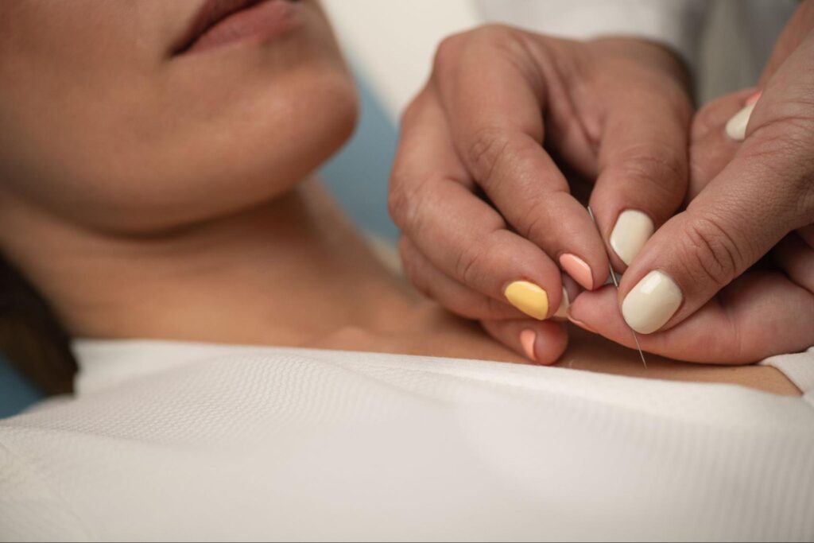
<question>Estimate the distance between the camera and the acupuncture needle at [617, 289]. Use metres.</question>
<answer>about 0.231 m</answer>
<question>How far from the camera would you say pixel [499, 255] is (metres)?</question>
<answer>about 0.237 m</answer>
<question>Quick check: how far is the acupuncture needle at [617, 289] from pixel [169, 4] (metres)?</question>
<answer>about 0.133 m</answer>
